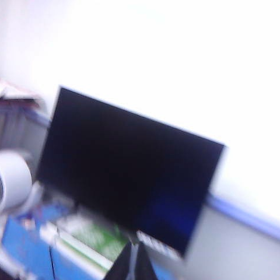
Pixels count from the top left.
| range to the point at (7,232) (cm) | 78.8 |
| the black monitor at pixel (127,175) depth (cm) | 70.2 |
| the point at (46,172) depth from viewpoint (cm) | 82.9 |
| camera depth of the point at (49,166) (cm) | 82.1 |
| depth of the point at (126,81) (cm) | 82.0 |
